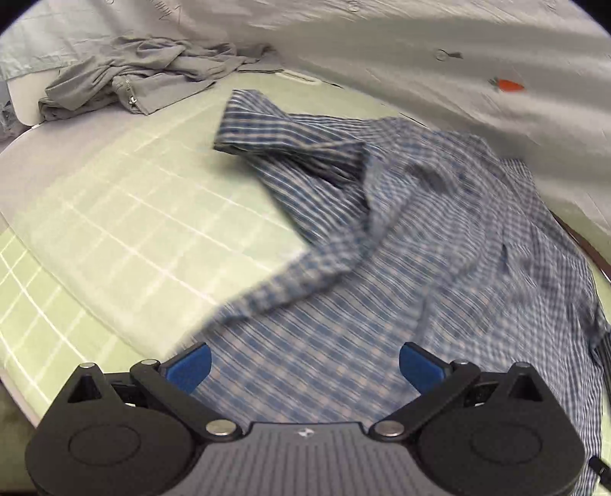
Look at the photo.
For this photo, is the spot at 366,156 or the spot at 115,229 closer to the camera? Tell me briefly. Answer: the spot at 115,229
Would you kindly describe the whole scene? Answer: A dark gripper with blue pads on its fingers is at the bottom of the view, over a blue and white checked garment spread on a pale green surface with white lines. A crumpled grey garment lies at the upper left, and a whitish cloth with small printed pictures, including a carrot-like one, runs along the back.
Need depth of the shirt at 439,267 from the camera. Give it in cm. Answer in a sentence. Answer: It's about 25.4 centimetres away.
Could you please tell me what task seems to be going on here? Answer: Handling or folding clothes
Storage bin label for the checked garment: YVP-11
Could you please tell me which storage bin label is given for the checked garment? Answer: The storage bin label given for the checked garment is YVP-11.
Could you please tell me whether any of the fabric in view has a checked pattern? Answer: Yes, there is fabric with a checked pattern in view.
